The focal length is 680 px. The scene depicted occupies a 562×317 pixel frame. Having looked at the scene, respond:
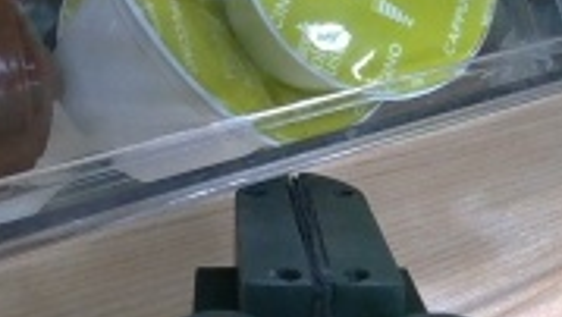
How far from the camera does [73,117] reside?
0.404 feet

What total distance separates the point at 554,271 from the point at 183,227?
0.376 feet

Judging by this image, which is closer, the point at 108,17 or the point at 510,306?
the point at 108,17

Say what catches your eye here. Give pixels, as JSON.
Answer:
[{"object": "clear drawer", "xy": [102, 199]}]

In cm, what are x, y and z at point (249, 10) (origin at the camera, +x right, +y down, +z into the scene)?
(-0.5, -2.4, 11.7)

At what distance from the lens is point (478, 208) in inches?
8.61

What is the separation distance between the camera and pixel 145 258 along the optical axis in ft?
0.584

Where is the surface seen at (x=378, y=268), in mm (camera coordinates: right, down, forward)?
(13, 15, 91)

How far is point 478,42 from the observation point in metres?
0.133

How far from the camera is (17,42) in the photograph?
0.351ft

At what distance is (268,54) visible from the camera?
11.9 cm

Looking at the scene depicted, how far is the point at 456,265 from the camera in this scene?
203 mm

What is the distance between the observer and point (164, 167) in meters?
0.103

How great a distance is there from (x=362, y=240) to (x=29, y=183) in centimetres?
4.8

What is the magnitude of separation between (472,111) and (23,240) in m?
0.083

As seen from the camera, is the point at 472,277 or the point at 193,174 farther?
the point at 472,277

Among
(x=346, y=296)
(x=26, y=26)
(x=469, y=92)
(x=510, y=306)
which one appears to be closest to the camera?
(x=346, y=296)
